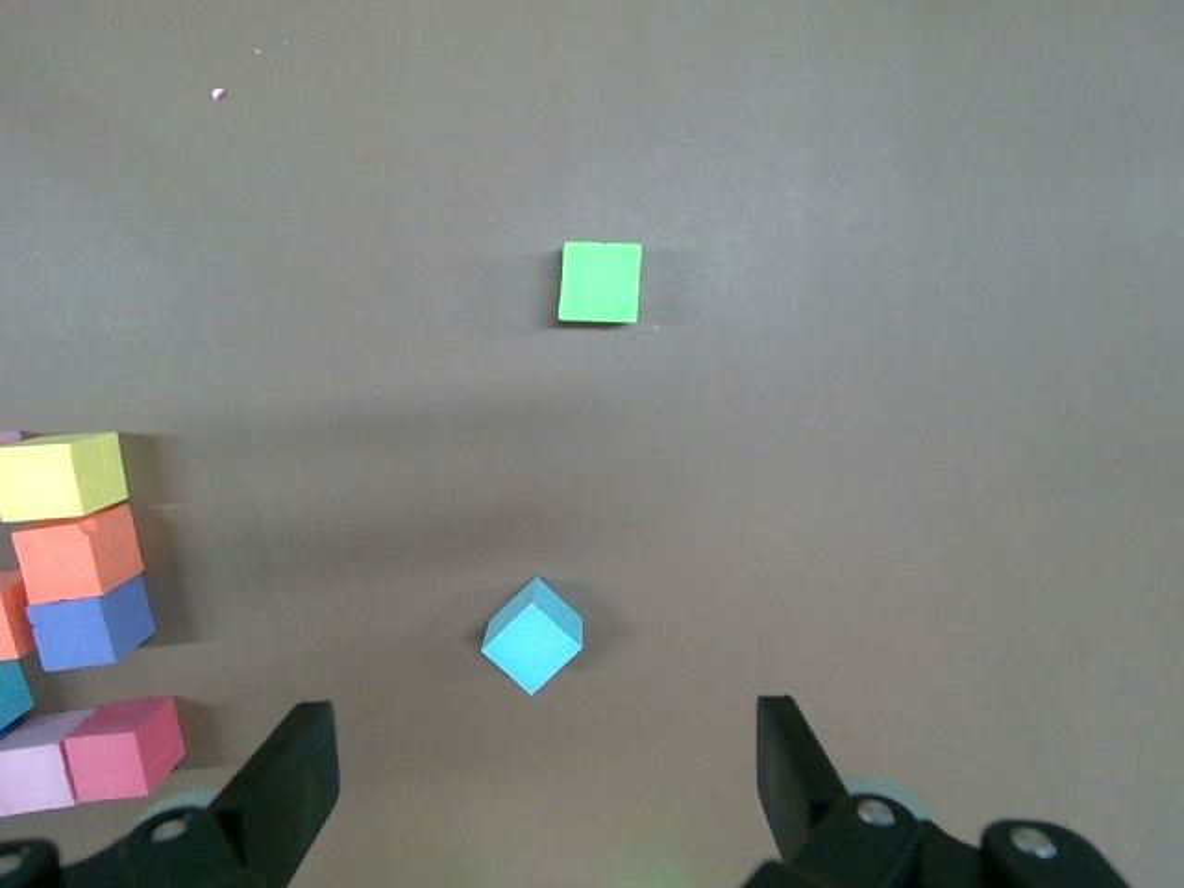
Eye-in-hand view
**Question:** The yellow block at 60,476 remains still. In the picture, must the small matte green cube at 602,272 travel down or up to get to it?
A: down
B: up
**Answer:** A: down

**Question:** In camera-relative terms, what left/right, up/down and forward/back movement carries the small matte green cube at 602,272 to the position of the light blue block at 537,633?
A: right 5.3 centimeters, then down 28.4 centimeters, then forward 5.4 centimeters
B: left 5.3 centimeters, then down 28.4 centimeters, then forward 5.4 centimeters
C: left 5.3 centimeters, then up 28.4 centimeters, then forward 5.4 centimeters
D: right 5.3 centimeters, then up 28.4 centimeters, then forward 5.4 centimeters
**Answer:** B: left 5.3 centimeters, then down 28.4 centimeters, then forward 5.4 centimeters

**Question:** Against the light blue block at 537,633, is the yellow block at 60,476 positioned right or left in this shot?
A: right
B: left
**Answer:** B: left

